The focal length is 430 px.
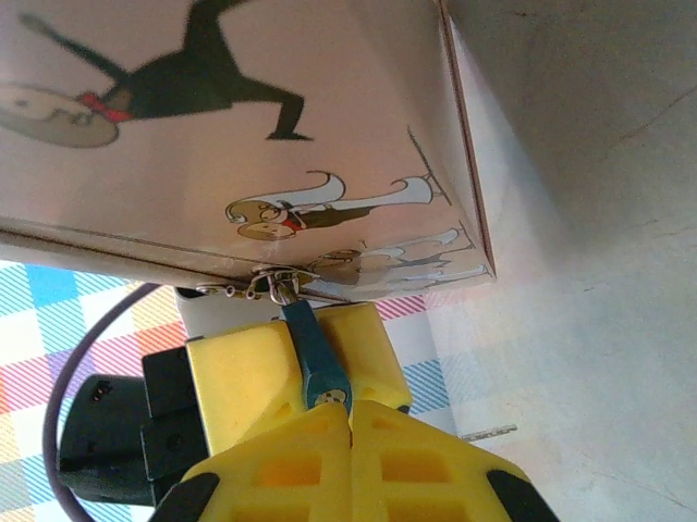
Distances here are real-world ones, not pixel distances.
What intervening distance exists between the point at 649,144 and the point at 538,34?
0.235 ft

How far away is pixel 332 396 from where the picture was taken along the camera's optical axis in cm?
10.4

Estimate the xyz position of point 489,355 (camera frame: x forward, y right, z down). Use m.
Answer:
(0.363, 0.124, 0.079)

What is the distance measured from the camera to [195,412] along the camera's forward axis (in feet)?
0.530

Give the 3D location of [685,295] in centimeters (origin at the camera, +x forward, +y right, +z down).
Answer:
(12.5, 10.1, 1.0)

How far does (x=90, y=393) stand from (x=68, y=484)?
46mm

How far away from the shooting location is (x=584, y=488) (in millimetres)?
232

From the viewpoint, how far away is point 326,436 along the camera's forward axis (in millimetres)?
74

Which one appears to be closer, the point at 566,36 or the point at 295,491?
the point at 295,491

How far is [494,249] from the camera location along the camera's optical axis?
28.4cm

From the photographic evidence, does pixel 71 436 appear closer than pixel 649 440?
No

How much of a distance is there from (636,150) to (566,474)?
0.679ft

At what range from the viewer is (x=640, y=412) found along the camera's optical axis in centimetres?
16.2

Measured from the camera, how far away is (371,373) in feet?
0.366

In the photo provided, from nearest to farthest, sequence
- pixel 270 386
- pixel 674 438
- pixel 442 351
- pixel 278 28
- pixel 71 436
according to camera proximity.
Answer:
pixel 278 28
pixel 270 386
pixel 674 438
pixel 71 436
pixel 442 351

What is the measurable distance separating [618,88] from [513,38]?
0.074 meters

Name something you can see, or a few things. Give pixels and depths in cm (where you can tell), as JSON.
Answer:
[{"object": "pink tin", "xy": [219, 164]}, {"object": "clasp", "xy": [276, 284], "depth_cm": 12.4}, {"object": "padlock", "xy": [316, 363], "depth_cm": 9.9}]

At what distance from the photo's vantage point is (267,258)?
114mm
